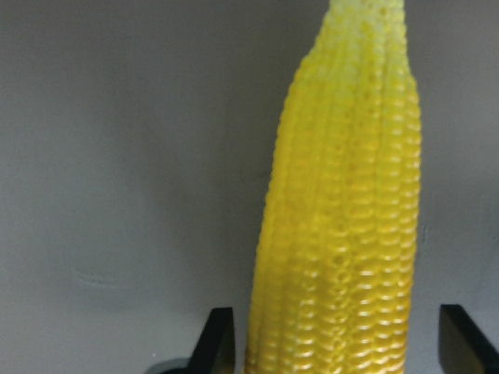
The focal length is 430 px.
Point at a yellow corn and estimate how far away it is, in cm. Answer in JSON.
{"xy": [328, 326], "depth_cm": 11.5}
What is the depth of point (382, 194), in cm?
11.4
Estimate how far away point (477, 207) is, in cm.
15.7
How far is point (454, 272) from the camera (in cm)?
16.1
